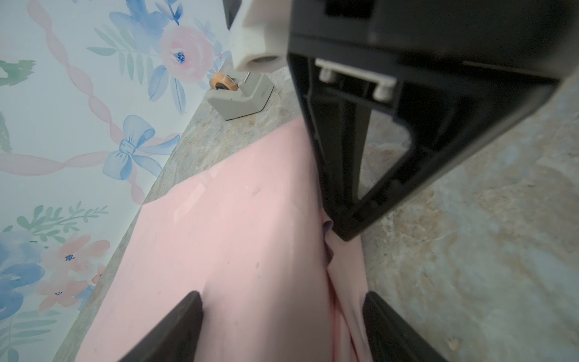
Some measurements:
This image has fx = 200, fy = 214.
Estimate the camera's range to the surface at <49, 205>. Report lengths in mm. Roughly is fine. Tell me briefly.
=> The camera is 398 millimeters from the surface at <49, 205>.
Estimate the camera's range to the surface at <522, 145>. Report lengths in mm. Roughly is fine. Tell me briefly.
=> The camera is 113 millimeters from the surface at <522, 145>.
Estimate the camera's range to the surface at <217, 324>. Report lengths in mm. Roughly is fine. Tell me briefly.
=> The camera is 79 millimeters from the surface at <217, 324>.
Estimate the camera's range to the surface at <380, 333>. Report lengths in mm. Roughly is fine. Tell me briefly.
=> The camera is 78 millimeters from the surface at <380, 333>.
